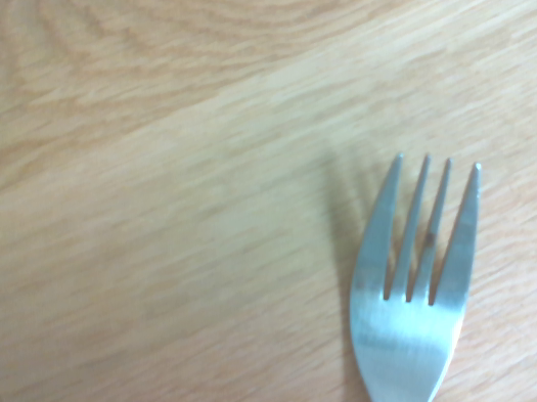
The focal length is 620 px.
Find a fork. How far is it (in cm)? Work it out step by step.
Pixel: (404, 333)
Endpoints: (350, 299), (462, 317)
Size in pixels = √((462 - 350)² + (317 - 299)²) = 113 px
Physical size ≈ 2.7 cm
Depth = focal length × physical size / size in pixels = 620 × 2.7 / 113 = 14.8 cm
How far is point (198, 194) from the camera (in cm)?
15.2
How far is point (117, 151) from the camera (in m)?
0.152
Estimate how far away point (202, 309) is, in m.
0.149
